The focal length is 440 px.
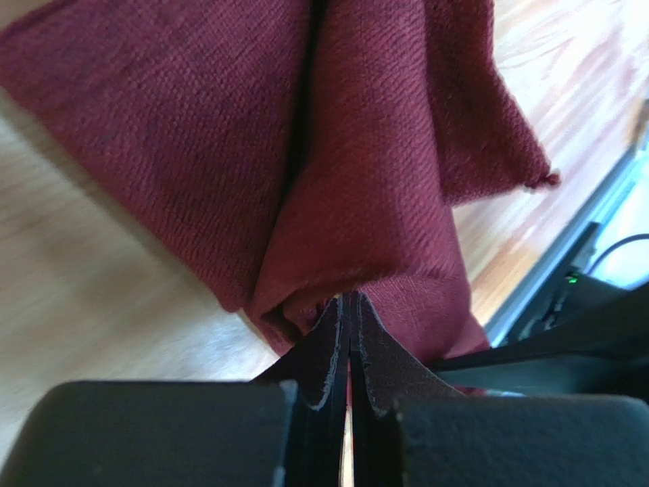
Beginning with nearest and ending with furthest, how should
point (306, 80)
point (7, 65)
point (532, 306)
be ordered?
point (7, 65) < point (306, 80) < point (532, 306)

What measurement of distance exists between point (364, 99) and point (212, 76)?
0.04m

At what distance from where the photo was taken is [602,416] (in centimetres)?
3.0

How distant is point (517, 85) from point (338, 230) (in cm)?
16.0

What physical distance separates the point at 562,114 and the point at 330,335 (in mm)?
259

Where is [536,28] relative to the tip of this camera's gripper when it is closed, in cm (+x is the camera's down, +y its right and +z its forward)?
(-12.5, 9.4, 5.7)

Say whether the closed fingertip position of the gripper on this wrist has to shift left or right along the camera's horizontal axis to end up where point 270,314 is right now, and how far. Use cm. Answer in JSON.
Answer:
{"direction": "left", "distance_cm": 2.4}

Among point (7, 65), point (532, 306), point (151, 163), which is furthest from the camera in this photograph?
point (532, 306)

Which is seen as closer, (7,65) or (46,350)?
(7,65)

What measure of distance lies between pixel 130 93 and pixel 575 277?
441mm

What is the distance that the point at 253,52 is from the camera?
102 mm

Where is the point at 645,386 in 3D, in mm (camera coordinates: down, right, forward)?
(60, 134, 172)

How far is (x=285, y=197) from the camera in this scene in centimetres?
12.3

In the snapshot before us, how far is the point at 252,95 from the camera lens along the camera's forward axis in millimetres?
106

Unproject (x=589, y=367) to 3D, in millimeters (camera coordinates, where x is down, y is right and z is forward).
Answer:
(53, 113, 179)

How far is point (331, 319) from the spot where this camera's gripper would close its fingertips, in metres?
0.04

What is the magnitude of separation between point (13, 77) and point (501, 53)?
0.599 feet

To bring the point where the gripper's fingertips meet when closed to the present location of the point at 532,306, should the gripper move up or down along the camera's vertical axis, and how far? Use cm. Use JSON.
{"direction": "down", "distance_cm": 3.8}

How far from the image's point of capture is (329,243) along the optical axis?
10.9cm

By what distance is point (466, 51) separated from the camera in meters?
0.12

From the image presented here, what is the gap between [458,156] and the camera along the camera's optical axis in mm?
139

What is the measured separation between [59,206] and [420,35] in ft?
0.31

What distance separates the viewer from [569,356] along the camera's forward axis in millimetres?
175

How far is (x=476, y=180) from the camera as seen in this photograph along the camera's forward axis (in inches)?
5.56

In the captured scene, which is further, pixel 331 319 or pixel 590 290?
pixel 590 290

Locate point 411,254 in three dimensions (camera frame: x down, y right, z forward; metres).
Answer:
(0.003, 0.021, 0.105)
